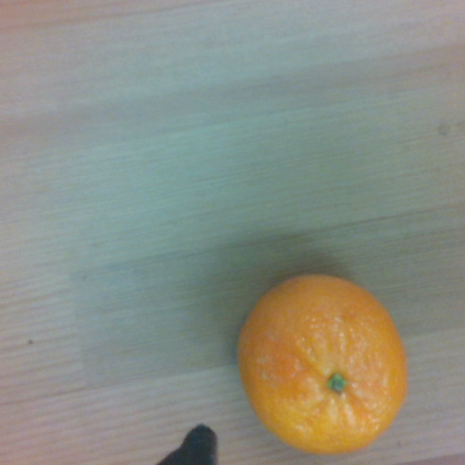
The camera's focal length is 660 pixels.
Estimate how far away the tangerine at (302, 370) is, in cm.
19.4
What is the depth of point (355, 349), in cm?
18.4
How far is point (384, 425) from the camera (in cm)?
19.2
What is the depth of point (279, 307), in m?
0.198
